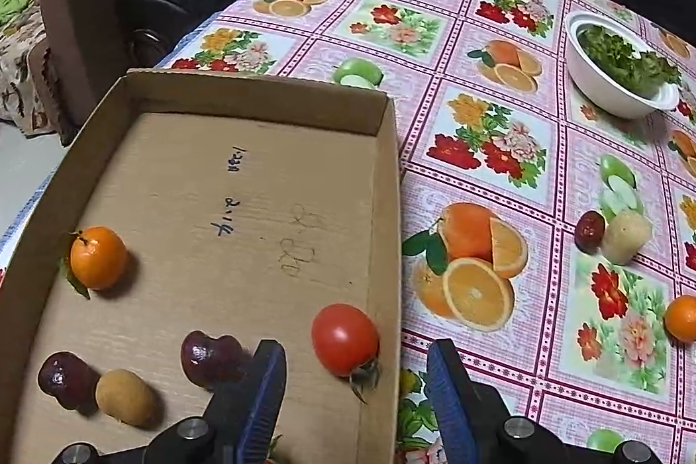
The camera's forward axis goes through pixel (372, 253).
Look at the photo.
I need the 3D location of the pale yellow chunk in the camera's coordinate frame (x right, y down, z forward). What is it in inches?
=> 7.5, -0.2, 9.4
